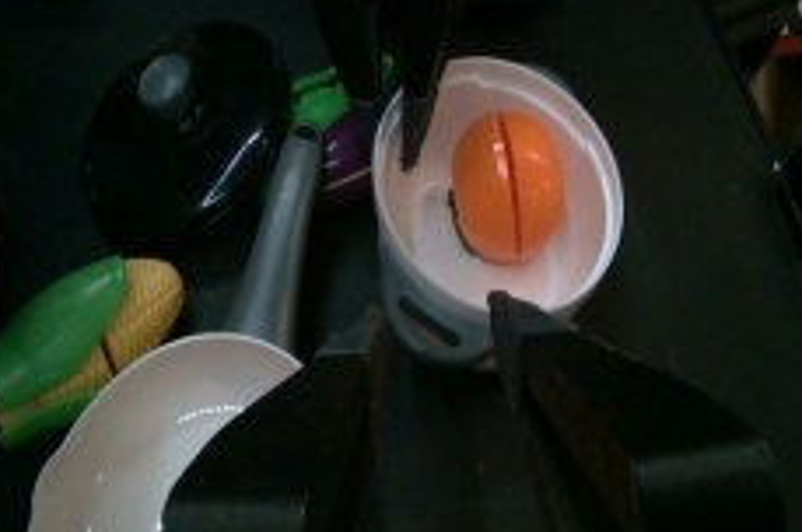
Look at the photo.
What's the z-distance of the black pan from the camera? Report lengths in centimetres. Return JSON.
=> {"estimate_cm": 28.5}
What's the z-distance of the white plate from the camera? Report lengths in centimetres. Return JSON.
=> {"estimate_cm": 22.4}
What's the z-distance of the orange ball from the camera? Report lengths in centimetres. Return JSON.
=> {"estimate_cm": 27.5}
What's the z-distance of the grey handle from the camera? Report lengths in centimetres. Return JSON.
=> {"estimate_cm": 26.2}
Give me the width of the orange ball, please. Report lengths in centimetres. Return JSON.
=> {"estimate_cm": 5.7}
